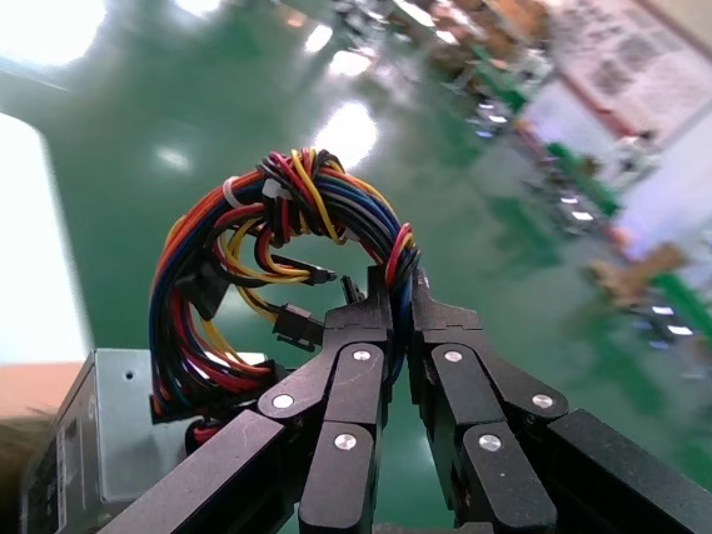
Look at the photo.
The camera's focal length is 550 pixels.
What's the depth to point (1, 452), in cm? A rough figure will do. 39
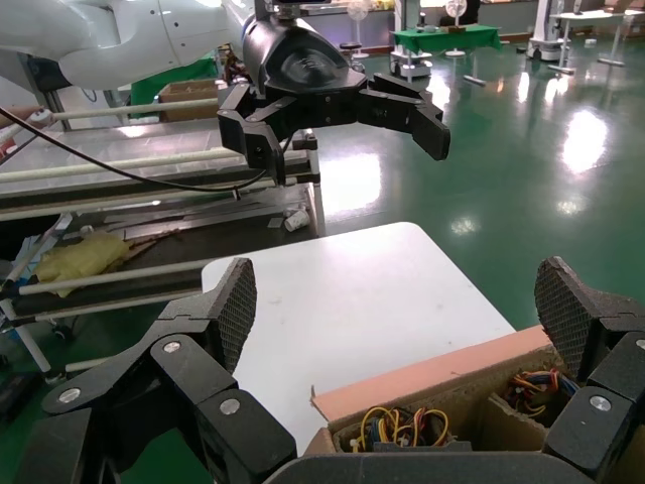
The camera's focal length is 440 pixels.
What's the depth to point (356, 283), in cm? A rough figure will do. 87
